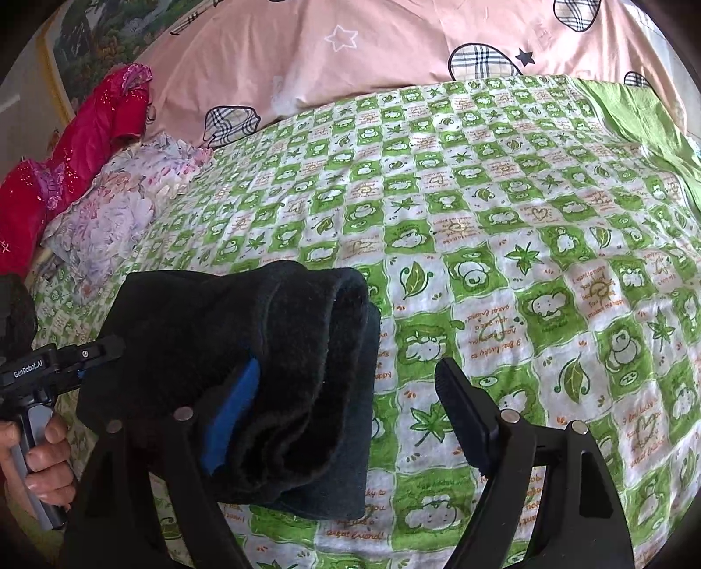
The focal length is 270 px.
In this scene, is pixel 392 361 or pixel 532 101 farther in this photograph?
pixel 532 101

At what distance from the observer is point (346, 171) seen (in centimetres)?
31.6

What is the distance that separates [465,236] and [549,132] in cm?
26.5

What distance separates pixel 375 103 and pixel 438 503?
1.686 ft

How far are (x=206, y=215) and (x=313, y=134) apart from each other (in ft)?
0.717

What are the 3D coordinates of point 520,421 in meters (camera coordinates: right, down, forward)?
(0.054, 0.041, 0.063)

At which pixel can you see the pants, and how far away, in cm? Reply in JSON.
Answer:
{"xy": [281, 372], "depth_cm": 10.9}

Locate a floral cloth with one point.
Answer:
(114, 210)

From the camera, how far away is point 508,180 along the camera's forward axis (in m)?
0.230

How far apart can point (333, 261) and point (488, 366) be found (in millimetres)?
140

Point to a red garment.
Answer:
[79, 145]

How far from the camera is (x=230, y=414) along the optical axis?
77mm

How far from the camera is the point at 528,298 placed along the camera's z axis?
5.54 inches

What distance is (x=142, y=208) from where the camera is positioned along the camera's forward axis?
17.38 inches

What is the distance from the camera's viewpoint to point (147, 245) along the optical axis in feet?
1.288

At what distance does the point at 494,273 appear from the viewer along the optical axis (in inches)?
6.29

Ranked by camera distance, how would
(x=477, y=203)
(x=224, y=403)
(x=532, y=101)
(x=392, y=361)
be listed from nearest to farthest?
(x=224, y=403), (x=392, y=361), (x=477, y=203), (x=532, y=101)

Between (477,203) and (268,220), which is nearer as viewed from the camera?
(477,203)

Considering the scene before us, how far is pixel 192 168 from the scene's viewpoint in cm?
51.6

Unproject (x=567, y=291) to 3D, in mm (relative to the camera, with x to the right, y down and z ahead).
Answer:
(139, 2, 129)
